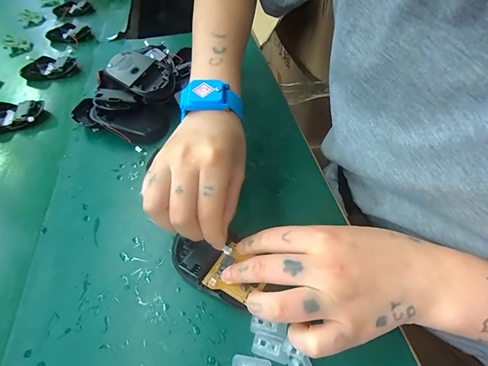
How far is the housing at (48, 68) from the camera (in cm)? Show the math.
Endpoints: (20, 70), (78, 67)
Actual size: about 10.1 cm
Apparent size = sqrt((78 - 20)^2 + (70 - 67)^2) = 58 px
Focal length: about 290 px
Distance = focal length * actual size / apparent size = 290 * 10.1 / 58 = 50.5 cm
